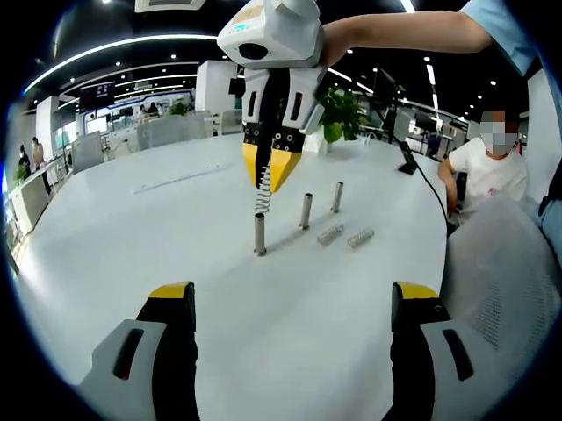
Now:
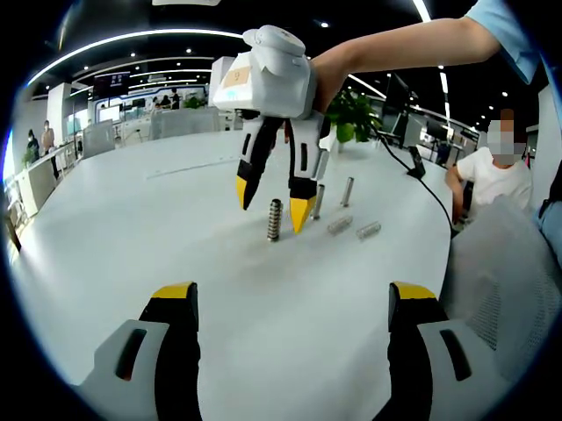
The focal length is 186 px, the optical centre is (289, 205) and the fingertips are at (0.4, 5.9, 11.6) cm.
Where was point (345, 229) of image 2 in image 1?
[335, 238]
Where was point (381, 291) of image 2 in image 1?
[378, 296]
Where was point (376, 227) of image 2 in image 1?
[368, 233]
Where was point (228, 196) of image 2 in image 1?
[217, 207]
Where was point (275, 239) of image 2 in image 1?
[263, 254]
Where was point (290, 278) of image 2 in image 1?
[282, 290]
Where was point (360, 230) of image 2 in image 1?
[351, 238]
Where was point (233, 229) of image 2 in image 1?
[222, 244]
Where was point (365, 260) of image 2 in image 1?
[359, 268]
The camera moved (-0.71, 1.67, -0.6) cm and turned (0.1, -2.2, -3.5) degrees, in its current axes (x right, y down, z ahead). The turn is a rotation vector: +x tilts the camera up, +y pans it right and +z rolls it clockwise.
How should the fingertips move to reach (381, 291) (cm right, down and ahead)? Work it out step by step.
Match in image 1: (378, 296)
Lens distortion: too large to triangulate
Depth ≈ 18.3 cm
Right of the camera ≈ 10.8 cm
Down from the camera ≈ 10.1 cm
From the fingertips = (right, down, depth) - fingertips = (10.8, 10.1, 18.3) - (0.4, 5.9, 11.6) = (10.4, 4.2, 6.7) cm
Between the fingers? no
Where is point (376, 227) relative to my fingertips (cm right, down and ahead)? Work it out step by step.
Match in image 1: (368, 233)
Lens distortion: small
Without the rotation = (368, 233) rotated by (-0.1, 2.2, 3.5) degrees = (375, 239)
Disparity in y = 239 - 227 = 12 px
Pixels from centre = 239 - 205 = 34 px
Depth = (focal length * move down - pixels from centre * move ahead) / disparity = (186 * 1.67 - 34 * (-0.6)) / 12 = (310.62 - (-20.4)) / 12 = 331.02 / 12 = 27.6 cm
Right of the camera ≈ 13.9 cm
Down from the camera ≈ 3.6 cm
From the fingertips = (right, down, depth) - fingertips = (13.9, 3.6, 27.6) - (0.4, 5.9, 11.6) = (13.5, -2.3, 16.0) cm
Between the fingers? no
